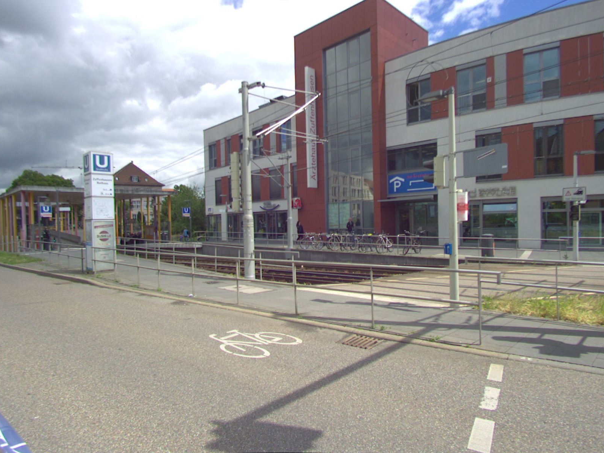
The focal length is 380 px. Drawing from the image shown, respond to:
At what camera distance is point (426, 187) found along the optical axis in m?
24.1

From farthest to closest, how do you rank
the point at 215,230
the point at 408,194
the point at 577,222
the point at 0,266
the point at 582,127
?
the point at 577,222
the point at 215,230
the point at 408,194
the point at 582,127
the point at 0,266

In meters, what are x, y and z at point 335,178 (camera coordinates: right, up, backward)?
(2.45, 3.47, -28.13)

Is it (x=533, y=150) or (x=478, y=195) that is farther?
(x=478, y=195)

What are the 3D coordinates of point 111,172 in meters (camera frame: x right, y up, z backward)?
(-6.57, 1.82, -12.69)

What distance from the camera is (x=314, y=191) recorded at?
96.0ft

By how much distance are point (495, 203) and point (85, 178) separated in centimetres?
2065

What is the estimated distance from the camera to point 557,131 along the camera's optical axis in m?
20.3

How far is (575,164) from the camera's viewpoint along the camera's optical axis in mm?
19814

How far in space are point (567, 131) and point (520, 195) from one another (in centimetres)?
376

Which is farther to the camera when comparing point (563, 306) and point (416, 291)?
point (416, 291)

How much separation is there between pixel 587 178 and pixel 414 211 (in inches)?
366

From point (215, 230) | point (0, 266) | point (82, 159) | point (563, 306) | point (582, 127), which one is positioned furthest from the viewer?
point (215, 230)

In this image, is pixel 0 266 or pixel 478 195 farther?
pixel 478 195

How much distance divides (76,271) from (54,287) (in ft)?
10.1

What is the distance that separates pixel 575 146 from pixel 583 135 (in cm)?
61

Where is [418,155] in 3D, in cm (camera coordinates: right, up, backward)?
(742, 441, -2440)

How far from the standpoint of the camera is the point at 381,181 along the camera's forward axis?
25.4 metres

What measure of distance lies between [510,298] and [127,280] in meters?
10.5

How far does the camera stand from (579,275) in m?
11.9

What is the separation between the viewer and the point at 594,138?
64.0ft

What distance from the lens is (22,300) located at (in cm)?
853

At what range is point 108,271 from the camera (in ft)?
41.4
